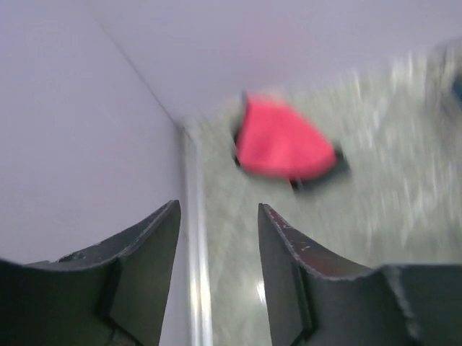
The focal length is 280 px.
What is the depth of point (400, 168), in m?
0.46
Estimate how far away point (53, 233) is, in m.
0.28
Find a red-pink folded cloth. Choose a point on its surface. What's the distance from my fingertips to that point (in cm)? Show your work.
Where the fingertips would meet: at (218, 208), depth ≈ 14.9 cm
Red-pink folded cloth: at (282, 141), depth ≈ 50.3 cm
Forward = object depth - fingertip depth = 50.3 - 14.9 = 35.4 cm
Right of the fingertips ≈ 9.9 cm
Down from the fingertips ≈ -7.7 cm
Distance = √(forward² + right² + down²) = √(35.4² + 9.9² + (-7.7)²) = 37.6 cm
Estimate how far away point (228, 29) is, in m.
0.47
